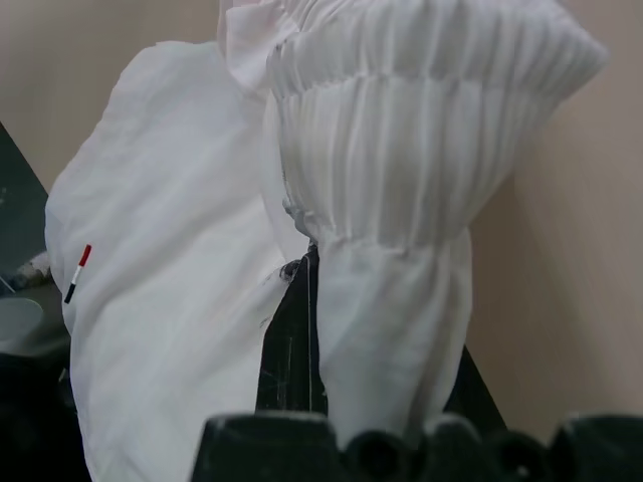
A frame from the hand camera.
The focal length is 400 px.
Prompt: 30 cm — is the point at (605,347) closer than that to the camera? Return a boolean.
Response: True

Prompt: Compute the depth of the point at (52,249) in camera coordinates. Answer in a sentence.
Response: That's 22.1 cm.

Prompt: the point at (394,105) vs the point at (188,206), which is further away
Answer in a sentence.
Response: The point at (188,206) is farther.

Prompt: Camera-to-point at (413,119) range? Answer in a sentence.
Response: It's roughly 9.6 cm from the lens.

Prompt: How far off is the point at (156,381) from whoever took this picture? Tell me briefly.
Response: Maybe 16.9 cm.

Prompt: Please report the distance between the lens and the point at (504,203). Tell me briefly.
Response: Maybe 18.8 cm.

